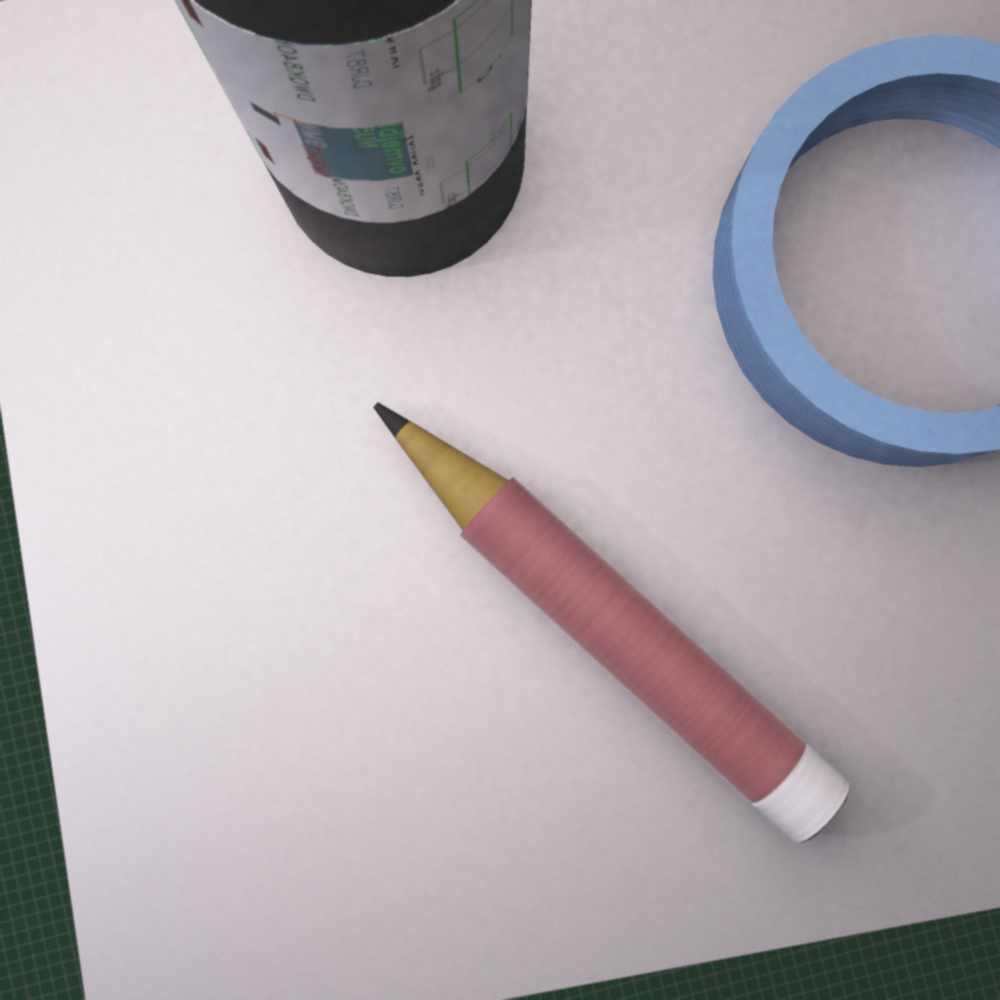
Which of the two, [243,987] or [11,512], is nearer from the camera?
[243,987]

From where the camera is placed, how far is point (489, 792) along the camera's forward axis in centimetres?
26.6

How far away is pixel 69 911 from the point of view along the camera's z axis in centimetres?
149.7

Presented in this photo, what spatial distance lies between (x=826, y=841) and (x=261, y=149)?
19.3cm

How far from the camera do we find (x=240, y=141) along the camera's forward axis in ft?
0.92

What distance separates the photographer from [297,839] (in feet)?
0.87

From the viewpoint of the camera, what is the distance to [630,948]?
0.26 meters

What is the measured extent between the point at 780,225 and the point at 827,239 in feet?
0.04

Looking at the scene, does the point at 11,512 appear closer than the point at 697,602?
No

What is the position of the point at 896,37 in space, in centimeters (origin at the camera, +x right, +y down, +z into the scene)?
(9.7, -11.3, 28.2)

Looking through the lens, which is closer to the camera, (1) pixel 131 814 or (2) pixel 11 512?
(1) pixel 131 814

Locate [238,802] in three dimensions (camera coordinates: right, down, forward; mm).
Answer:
(-60, 69, 266)

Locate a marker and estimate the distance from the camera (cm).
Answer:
[630, 637], 25.1 cm

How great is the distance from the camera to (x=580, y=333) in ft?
0.91

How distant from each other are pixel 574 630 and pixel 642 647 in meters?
0.01

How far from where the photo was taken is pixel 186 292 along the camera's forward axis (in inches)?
10.91

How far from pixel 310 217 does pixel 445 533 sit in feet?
0.25

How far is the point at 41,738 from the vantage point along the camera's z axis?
1.52 m
